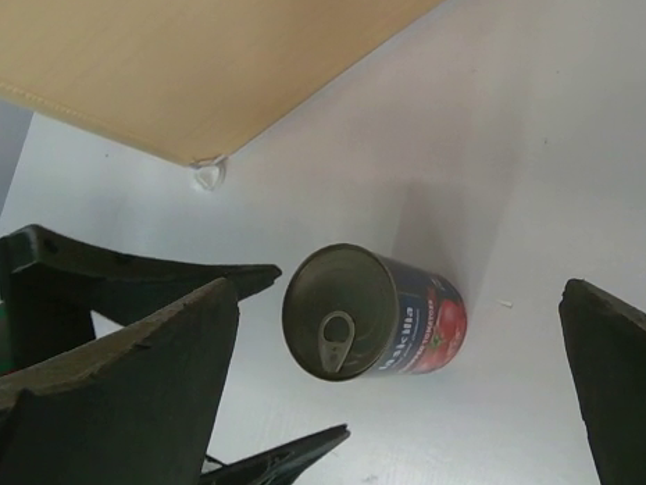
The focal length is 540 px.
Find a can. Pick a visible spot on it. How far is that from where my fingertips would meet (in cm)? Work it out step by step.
Where the fingertips would meet: at (397, 290), depth ≈ 14.9 cm
Can: at (364, 313), depth ≈ 28.8 cm
Ahead = object depth − fingertip depth = 28.8 − 14.9 = 13.9 cm
Right of the fingertips ≈ -1.9 cm
Down from the fingertips ≈ 2.8 cm
Distance = √(ahead² + right² + down²) = √(13.9² + (-1.9)² + 2.8²) = 14.3 cm
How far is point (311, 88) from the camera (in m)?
0.464
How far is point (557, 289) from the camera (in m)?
0.350
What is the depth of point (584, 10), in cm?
38.2
